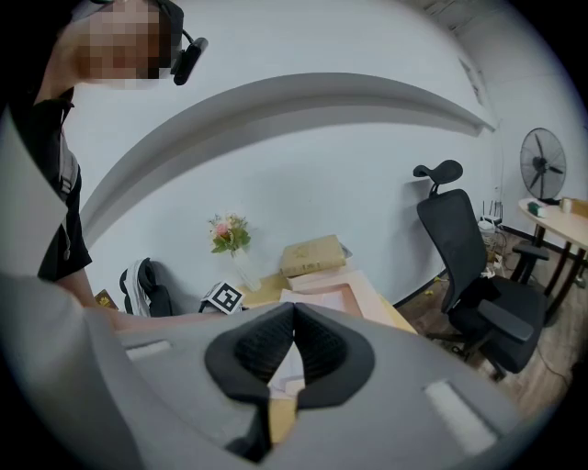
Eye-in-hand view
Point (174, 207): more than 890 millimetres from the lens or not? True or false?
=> False
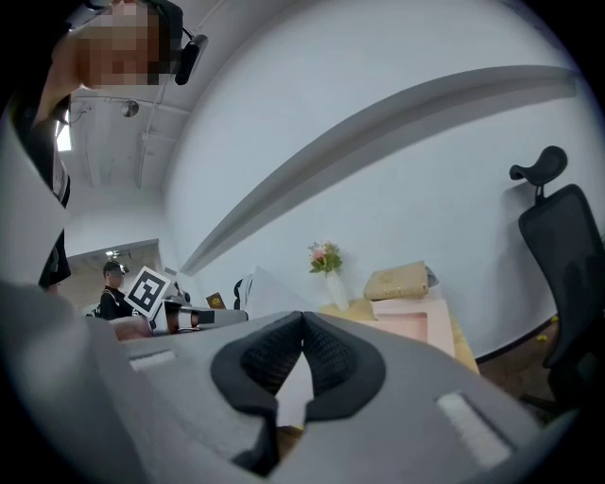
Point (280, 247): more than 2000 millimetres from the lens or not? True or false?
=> False
